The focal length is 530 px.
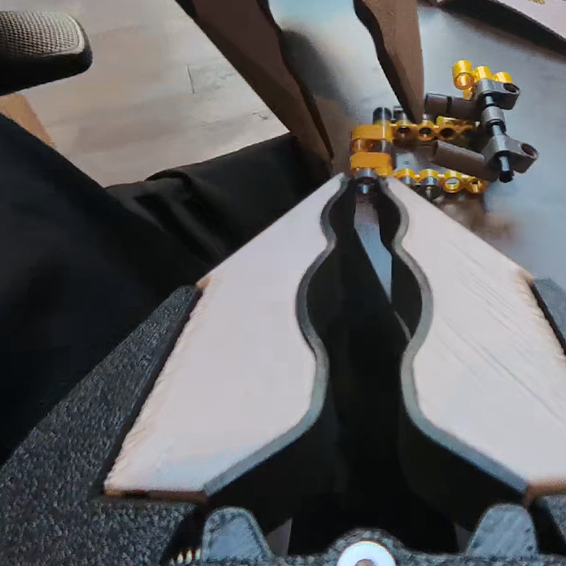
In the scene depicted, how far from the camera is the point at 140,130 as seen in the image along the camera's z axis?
1.41m

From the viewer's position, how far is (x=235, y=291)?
0.10 metres

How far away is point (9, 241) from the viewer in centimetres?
16.2

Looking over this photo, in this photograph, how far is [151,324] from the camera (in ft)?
0.30

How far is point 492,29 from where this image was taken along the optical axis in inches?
9.29

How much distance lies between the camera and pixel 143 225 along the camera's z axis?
0.713 feet

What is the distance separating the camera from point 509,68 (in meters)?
0.21
